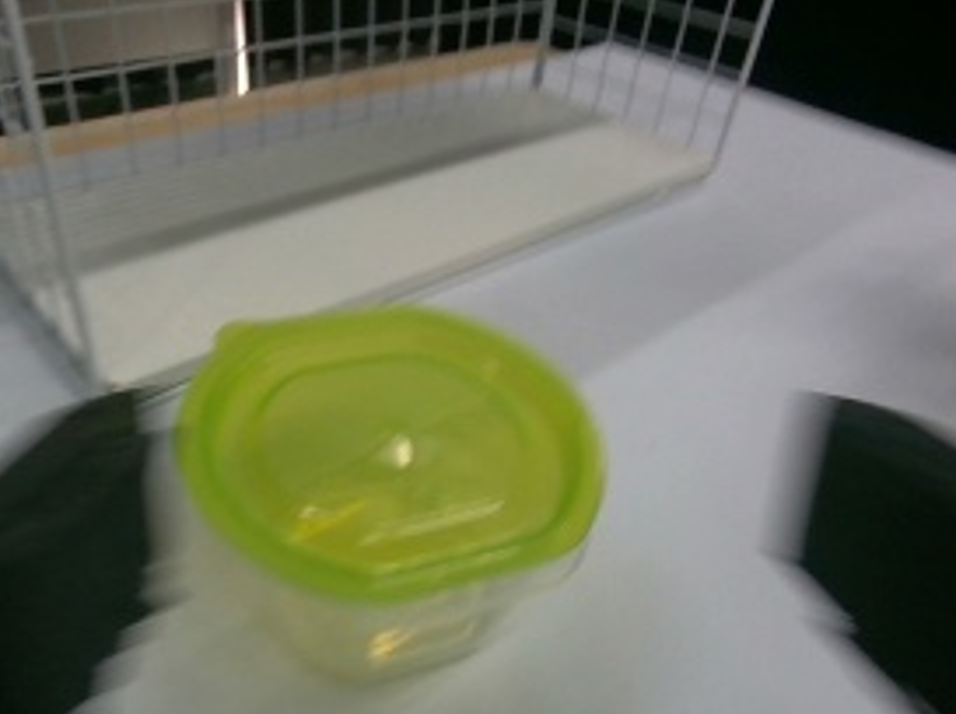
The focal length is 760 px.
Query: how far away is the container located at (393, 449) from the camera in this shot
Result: 19.1 centimetres
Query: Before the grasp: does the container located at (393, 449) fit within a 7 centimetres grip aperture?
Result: no
